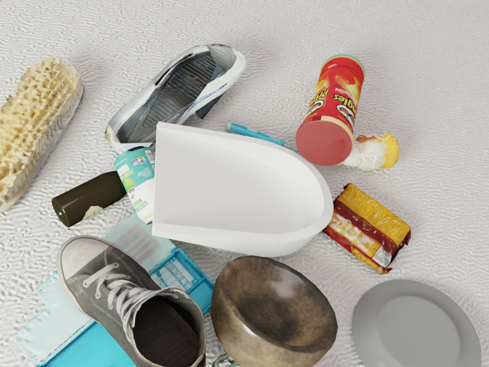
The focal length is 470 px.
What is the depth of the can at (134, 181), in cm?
64.9
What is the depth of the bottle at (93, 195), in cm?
68.2
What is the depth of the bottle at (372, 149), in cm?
78.1
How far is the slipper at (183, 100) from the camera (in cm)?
76.1
